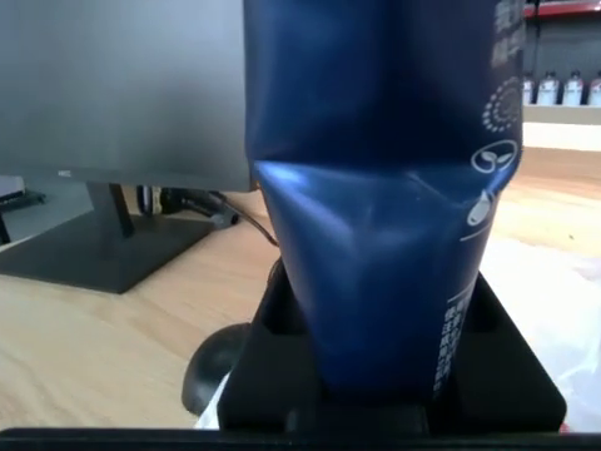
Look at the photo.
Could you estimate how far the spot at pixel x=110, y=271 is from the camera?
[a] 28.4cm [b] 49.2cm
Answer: [b] 49.2cm
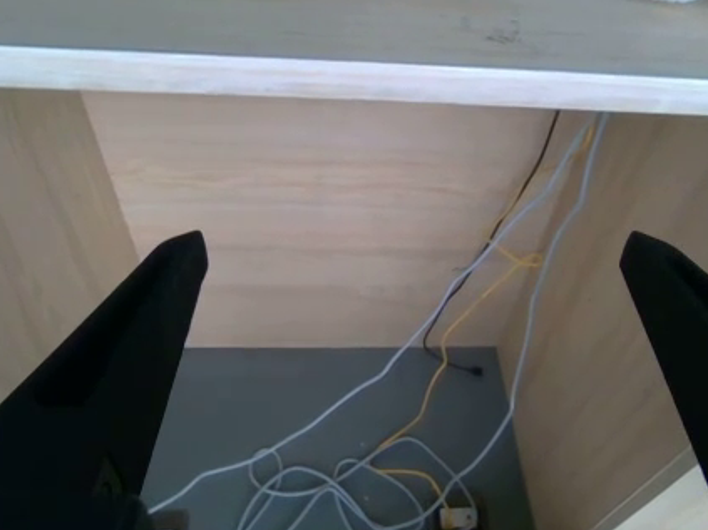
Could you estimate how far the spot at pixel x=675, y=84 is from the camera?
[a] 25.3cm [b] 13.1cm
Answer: [a] 25.3cm
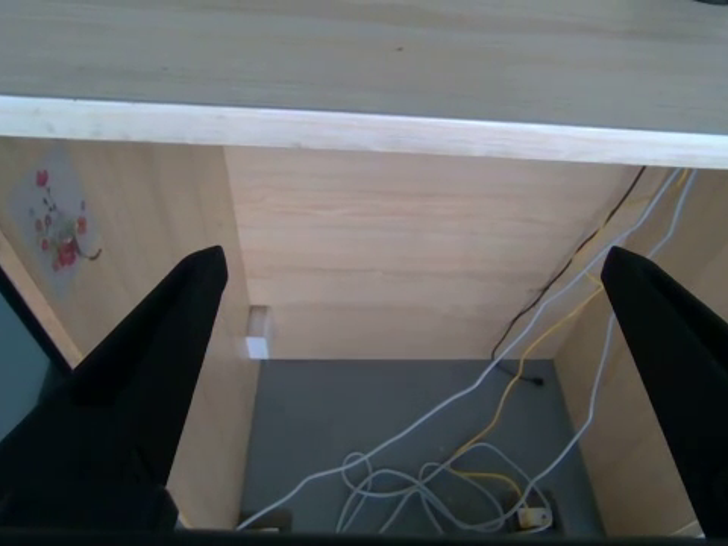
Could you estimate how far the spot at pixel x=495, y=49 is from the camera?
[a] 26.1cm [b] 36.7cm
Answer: [a] 26.1cm
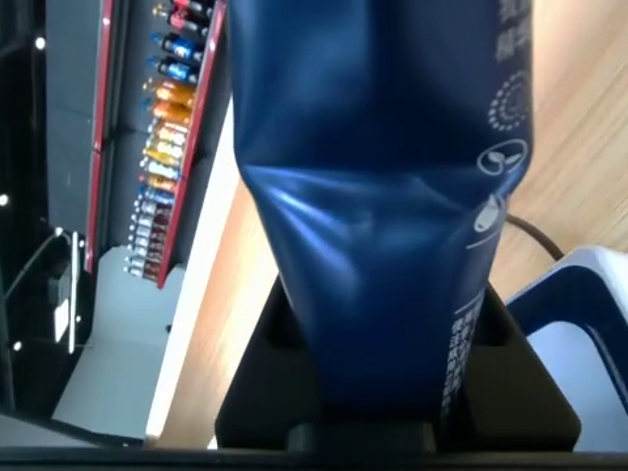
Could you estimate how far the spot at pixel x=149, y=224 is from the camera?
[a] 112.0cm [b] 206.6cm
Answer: [b] 206.6cm
